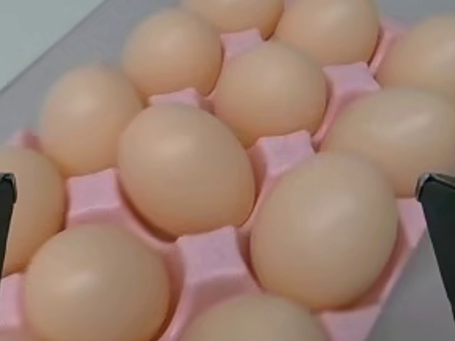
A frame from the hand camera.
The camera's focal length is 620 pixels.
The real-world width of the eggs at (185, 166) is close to 40 millimeters.
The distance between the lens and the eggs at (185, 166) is 184 millimeters.
